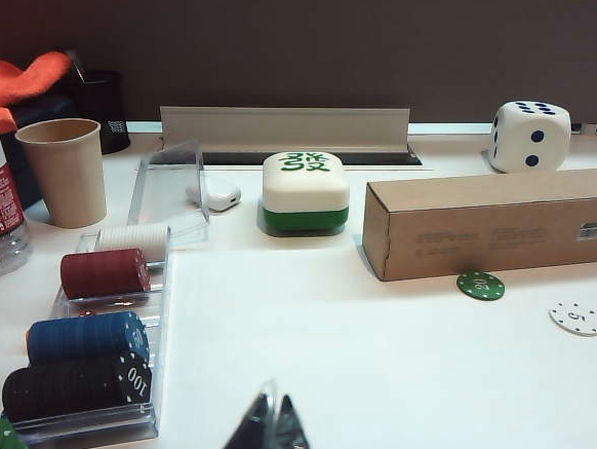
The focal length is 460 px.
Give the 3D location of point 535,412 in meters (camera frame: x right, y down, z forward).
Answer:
(0.145, 0.115, 0.279)

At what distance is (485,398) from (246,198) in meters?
0.34

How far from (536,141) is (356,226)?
27.8cm

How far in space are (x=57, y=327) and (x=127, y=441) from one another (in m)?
0.08

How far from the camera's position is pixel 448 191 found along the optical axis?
402 mm

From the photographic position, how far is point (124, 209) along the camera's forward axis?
0.52 m

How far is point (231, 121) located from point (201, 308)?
389mm

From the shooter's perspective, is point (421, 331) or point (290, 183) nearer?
point (421, 331)

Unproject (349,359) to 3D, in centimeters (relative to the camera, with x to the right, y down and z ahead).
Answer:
(3.5, 9.3, 31.9)

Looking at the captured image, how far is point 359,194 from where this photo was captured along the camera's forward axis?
55.3 cm

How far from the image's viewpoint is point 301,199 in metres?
0.44

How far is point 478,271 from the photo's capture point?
408 millimetres

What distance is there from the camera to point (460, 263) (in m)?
0.40

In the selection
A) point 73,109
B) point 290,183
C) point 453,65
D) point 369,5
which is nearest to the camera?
point 290,183

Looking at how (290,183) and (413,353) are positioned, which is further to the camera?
(290,183)

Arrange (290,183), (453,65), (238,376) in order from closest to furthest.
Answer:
(238,376), (290,183), (453,65)

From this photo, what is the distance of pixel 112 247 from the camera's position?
38.7 centimetres

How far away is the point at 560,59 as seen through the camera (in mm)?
693

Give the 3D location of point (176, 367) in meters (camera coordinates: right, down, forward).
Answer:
(-0.081, 0.095, 0.315)

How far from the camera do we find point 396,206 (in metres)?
0.38

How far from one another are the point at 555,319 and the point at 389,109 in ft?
1.37

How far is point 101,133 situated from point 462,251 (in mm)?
512

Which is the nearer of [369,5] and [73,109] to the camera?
[73,109]
